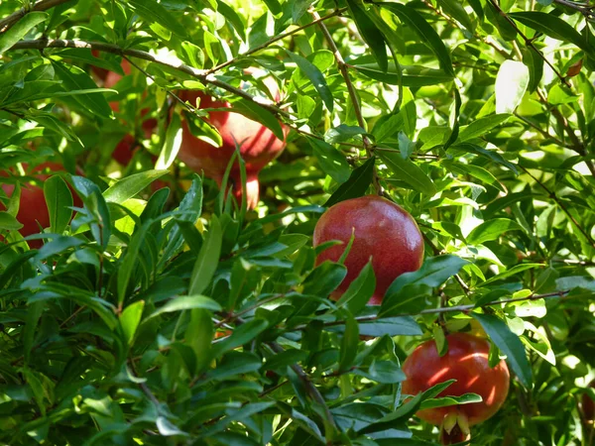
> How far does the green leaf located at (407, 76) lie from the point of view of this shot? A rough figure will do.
108 cm
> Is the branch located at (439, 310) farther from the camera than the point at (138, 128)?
no
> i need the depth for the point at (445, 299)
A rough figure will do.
117 cm
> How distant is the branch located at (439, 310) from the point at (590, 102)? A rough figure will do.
53 cm
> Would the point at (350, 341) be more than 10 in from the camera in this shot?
yes
